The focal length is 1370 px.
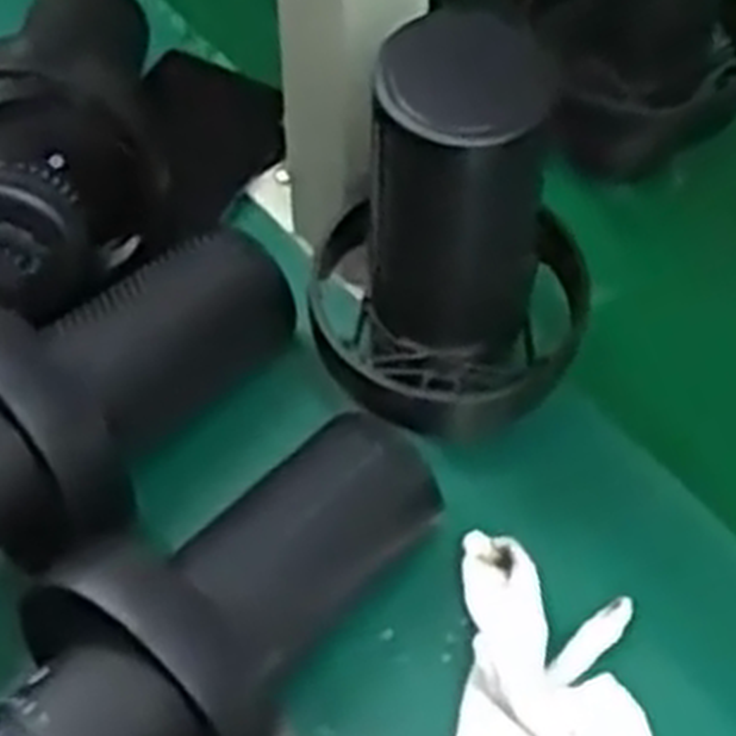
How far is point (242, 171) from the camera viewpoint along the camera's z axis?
1.977 ft

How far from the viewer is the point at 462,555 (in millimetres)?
500

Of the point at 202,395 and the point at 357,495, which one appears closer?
the point at 357,495

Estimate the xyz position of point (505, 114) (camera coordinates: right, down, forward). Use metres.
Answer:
(0.039, -0.072, 0.388)

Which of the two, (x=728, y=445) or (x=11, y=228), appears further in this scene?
(x=728, y=445)

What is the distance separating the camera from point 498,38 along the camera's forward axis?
0.392 metres

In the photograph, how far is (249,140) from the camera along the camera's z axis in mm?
605

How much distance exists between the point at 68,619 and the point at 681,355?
583mm

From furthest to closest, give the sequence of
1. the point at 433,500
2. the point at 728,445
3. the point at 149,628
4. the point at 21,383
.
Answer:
the point at 728,445
the point at 433,500
the point at 21,383
the point at 149,628

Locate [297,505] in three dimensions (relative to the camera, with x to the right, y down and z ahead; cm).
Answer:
(-2.4, 4.6, 45.3)

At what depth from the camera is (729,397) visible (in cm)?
89.6

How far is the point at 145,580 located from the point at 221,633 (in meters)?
0.028

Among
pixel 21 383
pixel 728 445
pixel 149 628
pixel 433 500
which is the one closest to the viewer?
pixel 149 628

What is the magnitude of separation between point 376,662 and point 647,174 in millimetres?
259

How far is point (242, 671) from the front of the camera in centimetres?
41.0

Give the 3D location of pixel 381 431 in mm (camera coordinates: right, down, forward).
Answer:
(5, 22, 477)

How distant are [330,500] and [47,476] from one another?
0.094 metres

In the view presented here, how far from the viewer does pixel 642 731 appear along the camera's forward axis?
0.450 metres

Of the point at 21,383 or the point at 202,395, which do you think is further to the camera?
the point at 202,395

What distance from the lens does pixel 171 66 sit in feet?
2.051

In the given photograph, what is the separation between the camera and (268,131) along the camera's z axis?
0.602 metres

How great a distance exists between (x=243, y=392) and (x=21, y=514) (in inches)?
4.65

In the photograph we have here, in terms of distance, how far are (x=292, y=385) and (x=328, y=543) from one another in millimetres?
109
